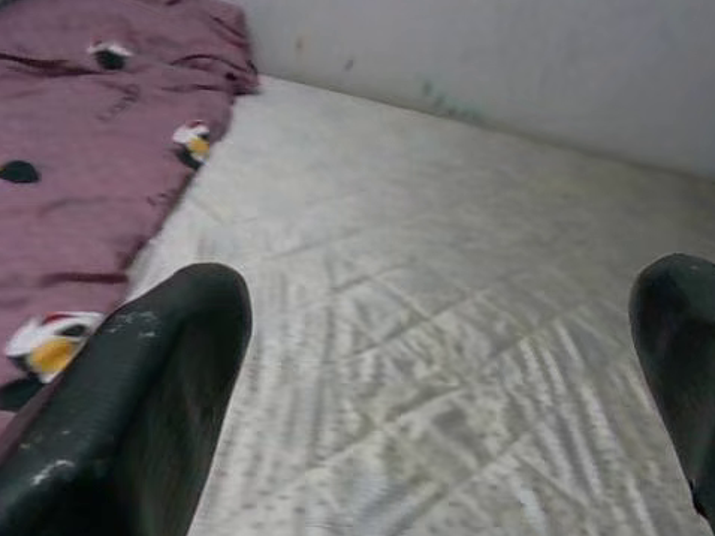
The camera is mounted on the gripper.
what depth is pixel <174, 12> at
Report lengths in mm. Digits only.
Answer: 1182
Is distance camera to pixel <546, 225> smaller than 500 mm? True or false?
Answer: false
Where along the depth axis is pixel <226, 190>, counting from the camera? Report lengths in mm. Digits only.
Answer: 889
